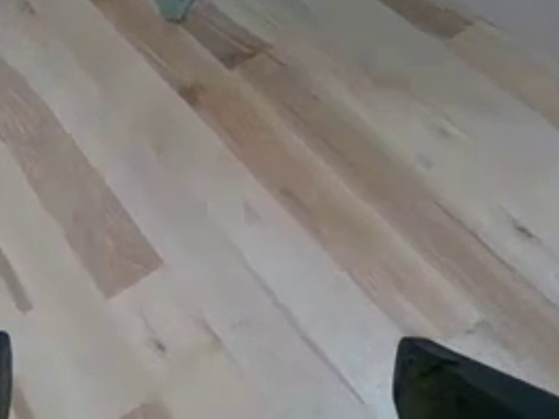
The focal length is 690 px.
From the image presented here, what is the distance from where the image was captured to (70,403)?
0.40 m

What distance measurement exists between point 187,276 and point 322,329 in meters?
0.09

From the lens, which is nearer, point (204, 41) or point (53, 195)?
point (53, 195)

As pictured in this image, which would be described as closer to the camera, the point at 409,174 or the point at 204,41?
the point at 409,174

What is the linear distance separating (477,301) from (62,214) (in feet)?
0.92

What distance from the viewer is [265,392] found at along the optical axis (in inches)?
15.91

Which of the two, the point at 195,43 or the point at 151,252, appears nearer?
the point at 151,252

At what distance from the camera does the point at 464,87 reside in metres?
0.53

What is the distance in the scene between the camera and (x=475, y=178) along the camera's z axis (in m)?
0.48

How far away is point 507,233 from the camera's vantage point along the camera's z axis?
458mm

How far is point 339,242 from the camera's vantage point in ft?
1.50

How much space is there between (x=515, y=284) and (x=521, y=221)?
45 millimetres

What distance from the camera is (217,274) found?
448 millimetres

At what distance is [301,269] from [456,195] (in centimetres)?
11.2

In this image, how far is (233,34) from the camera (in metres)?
0.57

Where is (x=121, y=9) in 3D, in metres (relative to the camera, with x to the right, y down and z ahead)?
(-0.139, -0.176, 0.598)

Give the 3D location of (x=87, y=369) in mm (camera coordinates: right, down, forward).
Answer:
(-120, 100, 413)

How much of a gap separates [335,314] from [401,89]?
0.19 m

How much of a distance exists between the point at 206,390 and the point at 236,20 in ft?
1.04

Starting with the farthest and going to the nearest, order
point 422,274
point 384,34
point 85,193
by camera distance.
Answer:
point 384,34
point 85,193
point 422,274

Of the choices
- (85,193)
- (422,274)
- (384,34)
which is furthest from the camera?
(384,34)

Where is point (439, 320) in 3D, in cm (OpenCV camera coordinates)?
(9.1, 6.6, 42.7)

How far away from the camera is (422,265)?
448 millimetres
